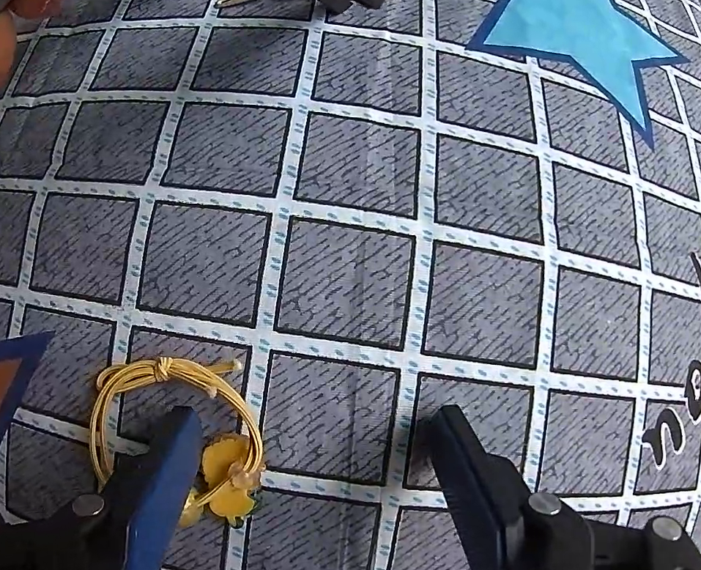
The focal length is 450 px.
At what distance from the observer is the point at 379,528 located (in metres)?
0.12

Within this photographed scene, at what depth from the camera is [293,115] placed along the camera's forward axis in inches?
5.60

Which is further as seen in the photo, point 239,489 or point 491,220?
point 491,220

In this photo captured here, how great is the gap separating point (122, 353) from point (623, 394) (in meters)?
0.16

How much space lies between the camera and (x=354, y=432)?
12.3 centimetres

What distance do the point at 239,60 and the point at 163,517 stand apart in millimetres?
147

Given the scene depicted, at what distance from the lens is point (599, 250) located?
0.14 m

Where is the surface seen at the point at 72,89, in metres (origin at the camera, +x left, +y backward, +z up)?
(0.107, -0.140, 0.079)

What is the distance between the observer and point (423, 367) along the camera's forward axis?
0.421 feet

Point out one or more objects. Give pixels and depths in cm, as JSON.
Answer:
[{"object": "yellow flower charm", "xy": [228, 480], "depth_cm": 11.2}]

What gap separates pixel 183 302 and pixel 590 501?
0.480ft

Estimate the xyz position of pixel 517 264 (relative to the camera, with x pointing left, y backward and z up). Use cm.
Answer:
(-5.3, -13.7, 0.7)

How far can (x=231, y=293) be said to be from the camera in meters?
0.13

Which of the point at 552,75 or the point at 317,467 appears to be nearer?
the point at 317,467

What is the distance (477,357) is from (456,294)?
2.0 cm

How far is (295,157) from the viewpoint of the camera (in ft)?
0.46

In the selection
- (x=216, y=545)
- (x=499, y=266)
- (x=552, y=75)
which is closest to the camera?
(x=216, y=545)

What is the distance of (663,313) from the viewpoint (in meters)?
0.14
